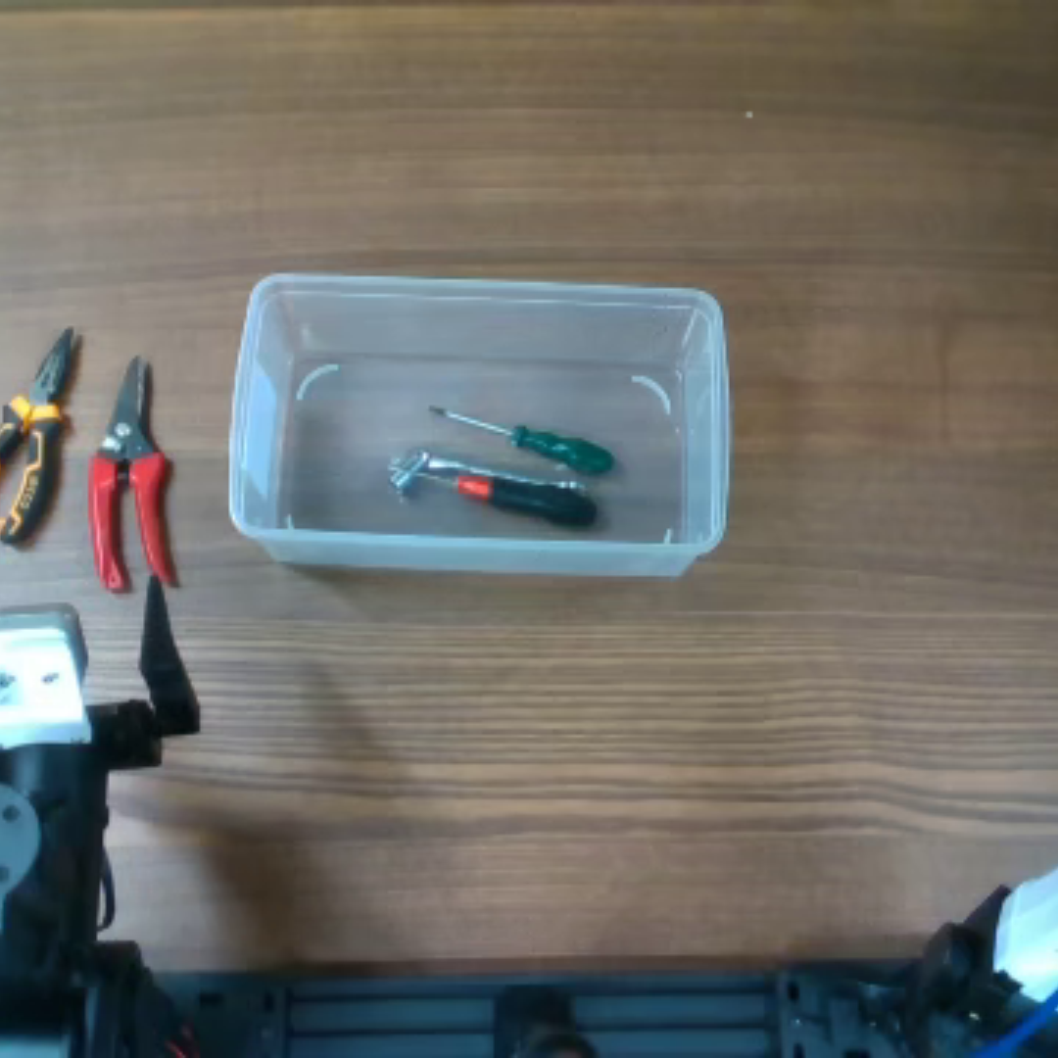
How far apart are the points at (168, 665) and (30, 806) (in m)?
0.126
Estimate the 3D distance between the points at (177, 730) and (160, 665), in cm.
6.4
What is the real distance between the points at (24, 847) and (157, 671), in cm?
13.7
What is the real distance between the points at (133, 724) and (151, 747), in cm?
3.2
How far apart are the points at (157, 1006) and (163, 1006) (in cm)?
1.4
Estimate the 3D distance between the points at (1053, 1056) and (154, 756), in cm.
49.7
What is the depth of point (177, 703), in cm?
72.0
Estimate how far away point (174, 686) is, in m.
0.715
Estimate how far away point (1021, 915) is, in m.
0.679
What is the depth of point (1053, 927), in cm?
64.7
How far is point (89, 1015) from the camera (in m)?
0.622
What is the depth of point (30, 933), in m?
0.599
